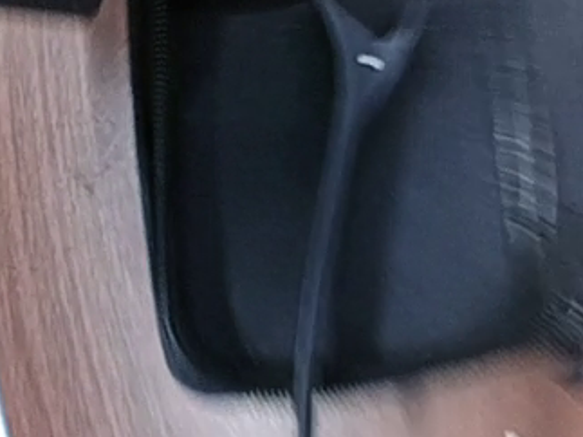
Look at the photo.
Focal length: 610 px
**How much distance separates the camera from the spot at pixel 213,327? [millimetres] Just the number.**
144

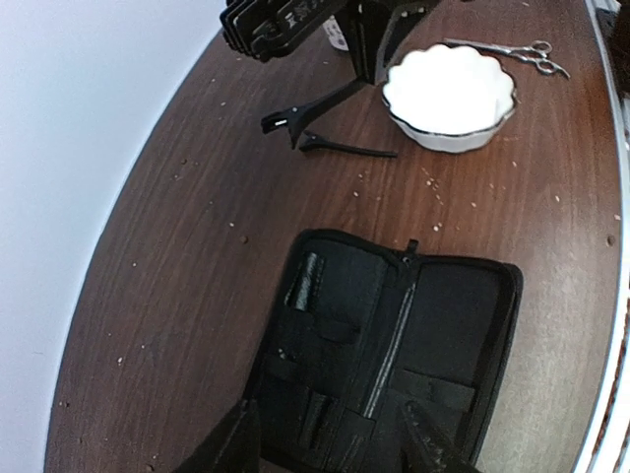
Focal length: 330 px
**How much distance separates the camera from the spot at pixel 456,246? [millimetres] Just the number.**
284

